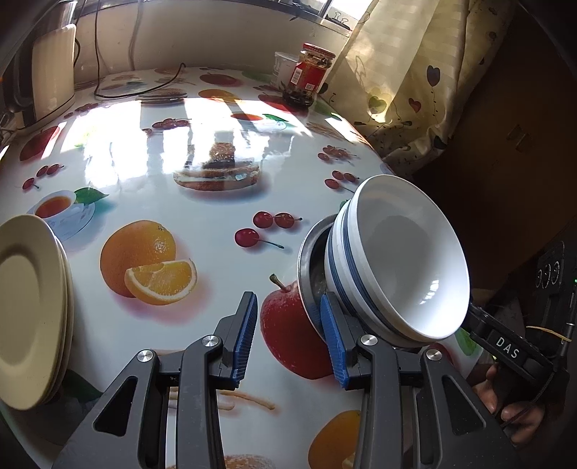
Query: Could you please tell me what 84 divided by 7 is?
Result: 84 divided by 7 is 12.
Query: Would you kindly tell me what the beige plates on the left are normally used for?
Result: They are normally used for serving and eating food.
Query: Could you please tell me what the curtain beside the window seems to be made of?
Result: It seems to be made of a light fabric.
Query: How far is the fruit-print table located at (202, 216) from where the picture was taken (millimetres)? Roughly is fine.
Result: Looks like 178 millimetres.
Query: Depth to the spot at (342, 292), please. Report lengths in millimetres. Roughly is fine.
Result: Depth: 107 millimetres.
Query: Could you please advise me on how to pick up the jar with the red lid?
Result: Please grip it firmly around its sides rather than by the lid, and keep it upright as you lift.
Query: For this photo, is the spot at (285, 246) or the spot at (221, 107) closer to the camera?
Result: It's the spot at (285, 246).
